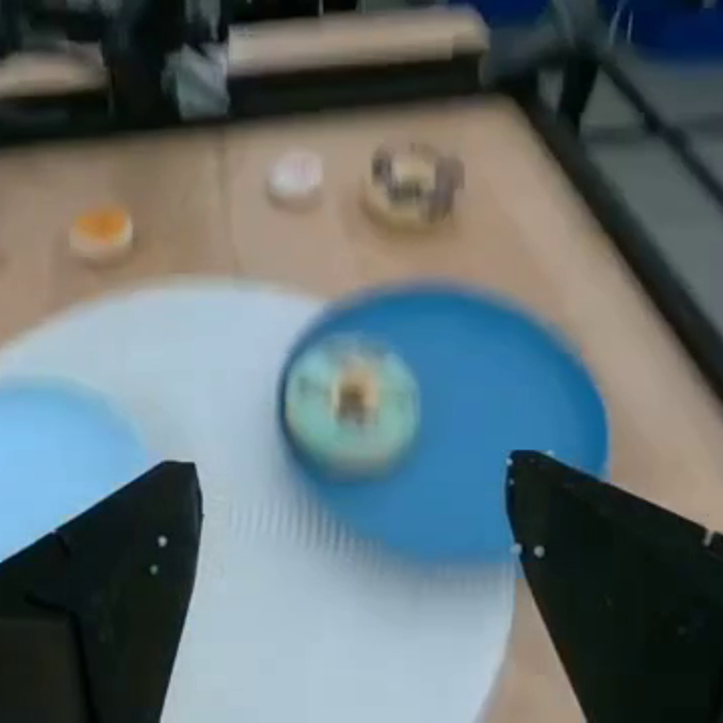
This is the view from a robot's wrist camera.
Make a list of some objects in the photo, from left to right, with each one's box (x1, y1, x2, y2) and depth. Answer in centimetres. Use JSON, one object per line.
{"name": "small white round object", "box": [68, 205, 135, 263], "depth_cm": 51.6}
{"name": "small white round object", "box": [267, 151, 323, 209], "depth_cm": 56.6}
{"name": "green donut", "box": [283, 337, 420, 474], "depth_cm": 37.8}
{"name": "blue plate", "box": [287, 285, 609, 562], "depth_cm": 41.9}

